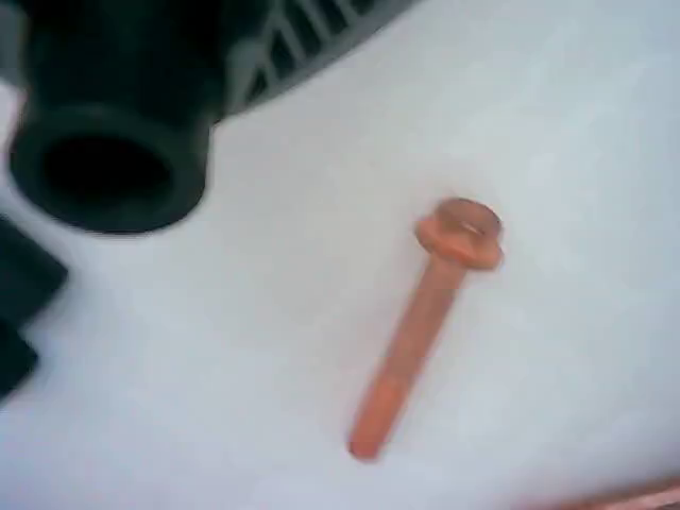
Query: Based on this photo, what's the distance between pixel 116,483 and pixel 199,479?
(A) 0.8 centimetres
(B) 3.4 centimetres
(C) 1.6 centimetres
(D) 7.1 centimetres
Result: B
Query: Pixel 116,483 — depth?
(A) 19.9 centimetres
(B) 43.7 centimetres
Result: A
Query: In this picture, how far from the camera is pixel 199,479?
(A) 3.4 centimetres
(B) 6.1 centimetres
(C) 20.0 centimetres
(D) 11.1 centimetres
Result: C
